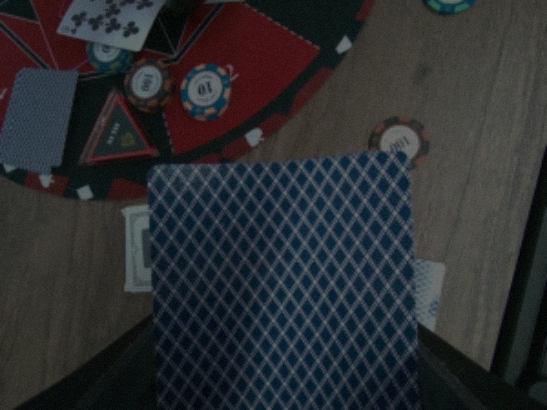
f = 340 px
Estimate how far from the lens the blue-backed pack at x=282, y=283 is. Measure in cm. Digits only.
7.2

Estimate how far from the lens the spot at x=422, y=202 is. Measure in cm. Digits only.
23.0

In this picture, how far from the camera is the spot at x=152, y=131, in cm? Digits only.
27.1

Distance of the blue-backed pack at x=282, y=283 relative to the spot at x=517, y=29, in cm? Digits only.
26.4

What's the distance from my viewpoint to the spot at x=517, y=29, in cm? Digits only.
22.7

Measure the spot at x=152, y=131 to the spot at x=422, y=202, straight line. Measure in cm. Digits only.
21.4

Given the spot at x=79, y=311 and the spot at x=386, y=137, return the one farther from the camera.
spot at x=79, y=311

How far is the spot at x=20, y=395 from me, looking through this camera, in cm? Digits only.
27.9

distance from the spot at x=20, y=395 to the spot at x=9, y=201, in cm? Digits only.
16.7

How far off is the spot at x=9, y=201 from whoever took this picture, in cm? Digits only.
29.6

